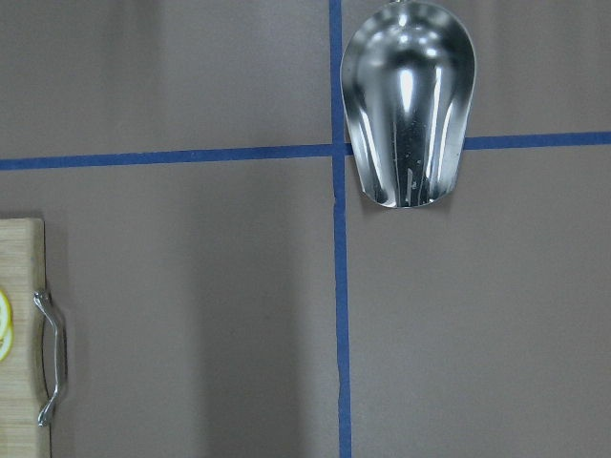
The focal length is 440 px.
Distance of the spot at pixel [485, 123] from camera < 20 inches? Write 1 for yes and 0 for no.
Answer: 1
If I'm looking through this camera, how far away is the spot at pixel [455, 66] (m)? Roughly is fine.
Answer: The depth is 0.31 meters.
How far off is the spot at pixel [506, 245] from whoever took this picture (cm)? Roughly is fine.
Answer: I'd say 35 centimeters.
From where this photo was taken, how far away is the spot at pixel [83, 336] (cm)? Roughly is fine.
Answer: 39 centimeters.
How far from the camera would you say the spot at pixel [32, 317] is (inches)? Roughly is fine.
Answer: That's 15 inches.
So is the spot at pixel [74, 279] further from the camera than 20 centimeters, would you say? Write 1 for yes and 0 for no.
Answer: 1
